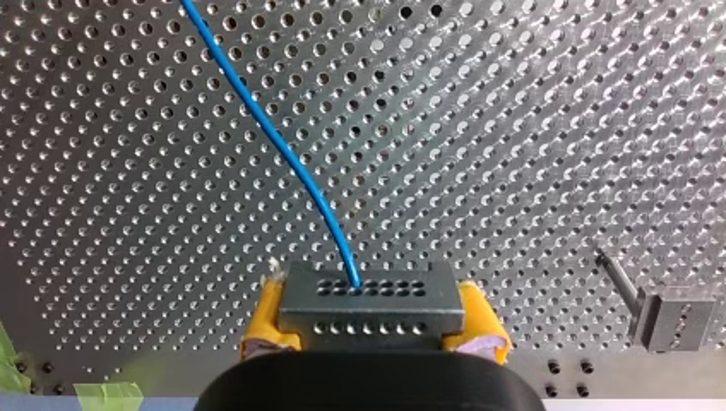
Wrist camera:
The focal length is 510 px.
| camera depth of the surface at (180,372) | 519 mm |
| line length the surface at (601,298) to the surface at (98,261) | 442 mm |
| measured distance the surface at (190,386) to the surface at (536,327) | 345 mm |
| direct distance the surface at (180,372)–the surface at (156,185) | 207 mm |
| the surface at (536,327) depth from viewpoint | 466 mm |
